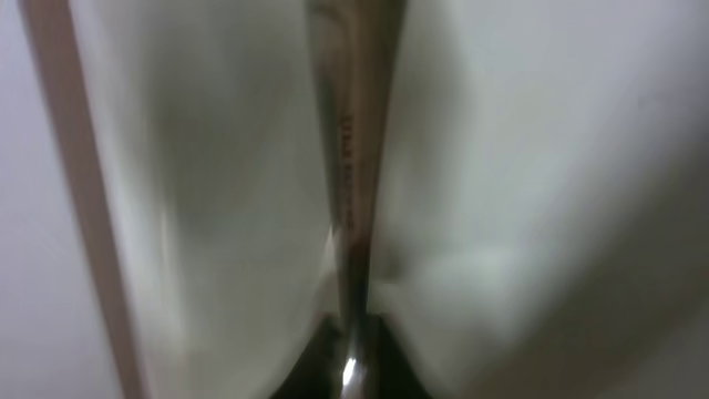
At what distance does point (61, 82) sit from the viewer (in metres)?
0.214

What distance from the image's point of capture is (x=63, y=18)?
181 millimetres

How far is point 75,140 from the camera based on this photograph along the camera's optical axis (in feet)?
0.781

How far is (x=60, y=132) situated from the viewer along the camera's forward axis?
0.816 feet

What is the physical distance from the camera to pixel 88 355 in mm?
394

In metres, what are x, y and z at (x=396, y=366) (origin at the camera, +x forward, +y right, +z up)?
(0.067, 0.008, -0.031)

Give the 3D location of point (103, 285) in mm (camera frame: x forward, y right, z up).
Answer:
(333, -232, -81)

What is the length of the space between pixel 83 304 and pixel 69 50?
0.885 feet

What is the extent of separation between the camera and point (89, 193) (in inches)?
10.22

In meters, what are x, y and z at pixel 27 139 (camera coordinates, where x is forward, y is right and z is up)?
(0.239, -0.218, 0.040)

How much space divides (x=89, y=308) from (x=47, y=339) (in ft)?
0.133

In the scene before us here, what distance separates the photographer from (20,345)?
323 millimetres

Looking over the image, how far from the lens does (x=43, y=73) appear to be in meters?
0.224

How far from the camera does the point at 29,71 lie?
221mm

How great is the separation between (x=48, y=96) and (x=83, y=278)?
183mm

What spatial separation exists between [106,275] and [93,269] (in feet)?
0.114
